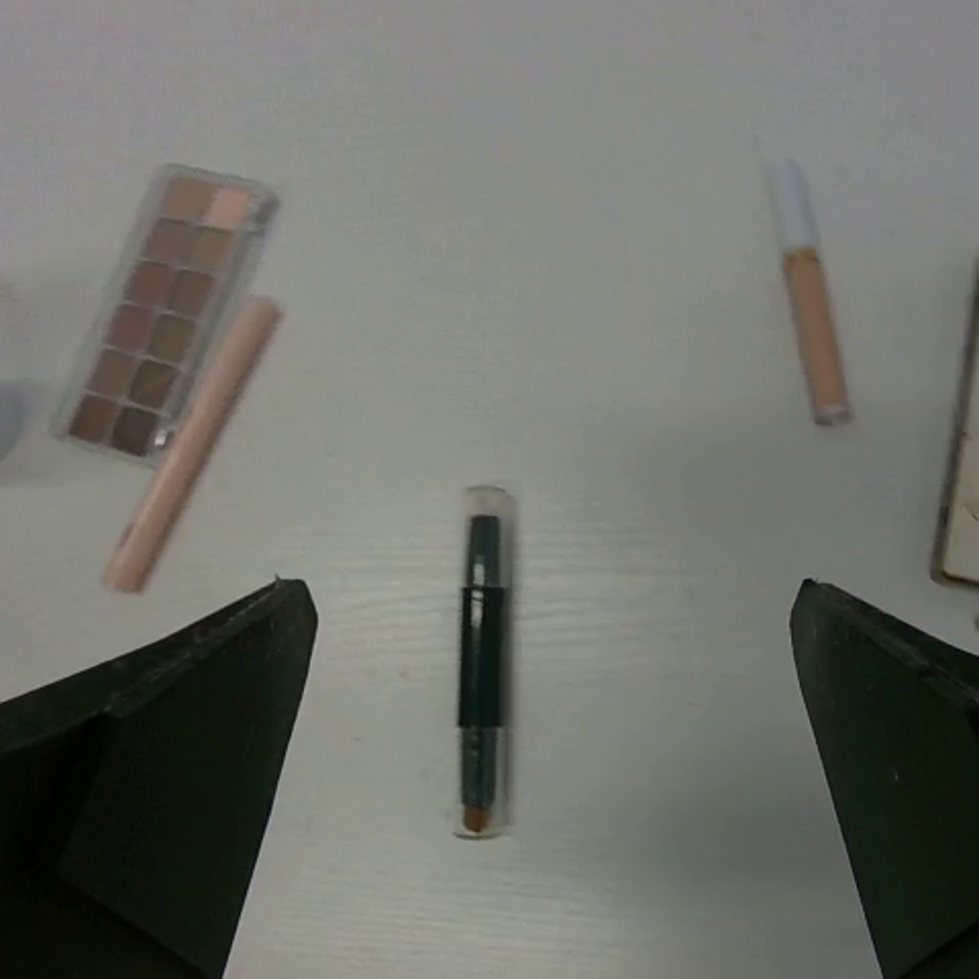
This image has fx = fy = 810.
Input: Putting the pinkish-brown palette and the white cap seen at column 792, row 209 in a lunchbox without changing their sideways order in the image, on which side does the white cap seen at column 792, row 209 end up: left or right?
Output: right
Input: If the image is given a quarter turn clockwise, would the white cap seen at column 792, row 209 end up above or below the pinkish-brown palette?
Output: below
